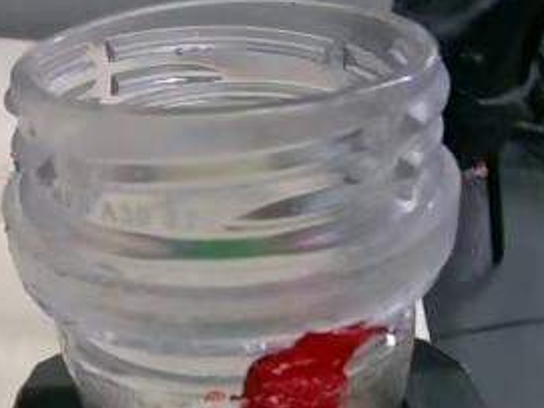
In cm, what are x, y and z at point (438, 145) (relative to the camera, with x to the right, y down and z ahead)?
(1.3, -0.4, 6.6)

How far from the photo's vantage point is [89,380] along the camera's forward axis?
0.07 m

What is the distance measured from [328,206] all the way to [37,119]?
2.3 centimetres

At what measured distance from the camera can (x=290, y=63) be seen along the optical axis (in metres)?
0.08

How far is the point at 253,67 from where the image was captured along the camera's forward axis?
0.08 m

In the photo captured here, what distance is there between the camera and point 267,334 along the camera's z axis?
6.1cm

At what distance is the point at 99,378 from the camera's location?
65 mm

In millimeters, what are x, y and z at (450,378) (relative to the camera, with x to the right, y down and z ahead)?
(16, 16, 76)

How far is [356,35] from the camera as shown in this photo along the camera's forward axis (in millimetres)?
77

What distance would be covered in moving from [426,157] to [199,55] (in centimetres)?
2.8

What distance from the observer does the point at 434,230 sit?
0.212ft

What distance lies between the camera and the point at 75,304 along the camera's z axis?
2.41 inches

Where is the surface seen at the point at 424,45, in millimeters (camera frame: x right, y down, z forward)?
(12, -13, 68)

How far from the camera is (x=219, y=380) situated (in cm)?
6.2
